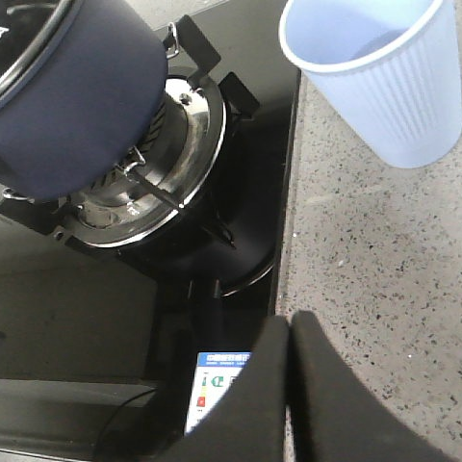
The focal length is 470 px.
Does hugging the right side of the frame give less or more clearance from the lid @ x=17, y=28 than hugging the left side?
More
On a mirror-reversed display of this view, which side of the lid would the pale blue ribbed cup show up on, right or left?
Left
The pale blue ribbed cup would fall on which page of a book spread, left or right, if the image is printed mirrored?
Left
